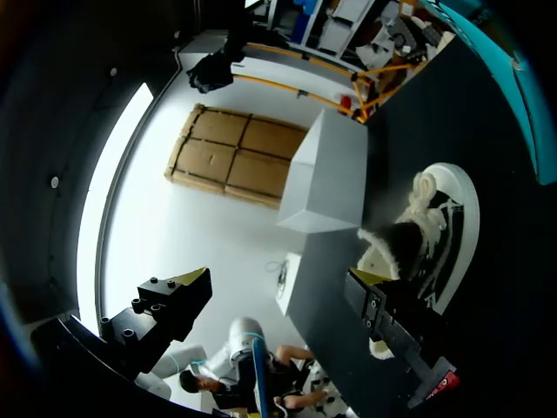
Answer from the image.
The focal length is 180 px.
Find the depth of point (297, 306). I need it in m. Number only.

0.62

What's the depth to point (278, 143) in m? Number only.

1.55

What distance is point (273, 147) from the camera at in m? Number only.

1.54

